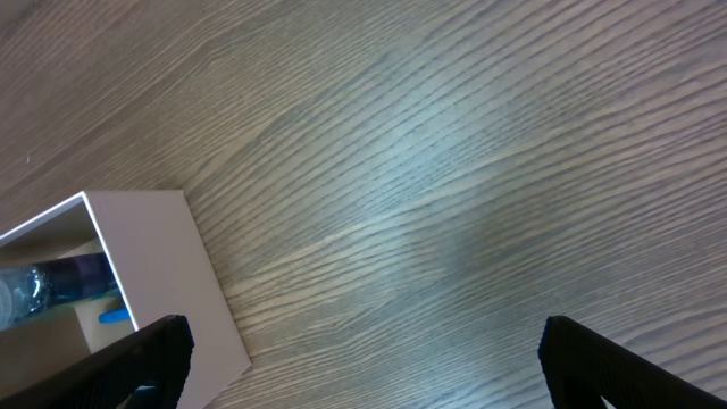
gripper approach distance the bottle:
6.4 inches
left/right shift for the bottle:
9.8 inches to the left
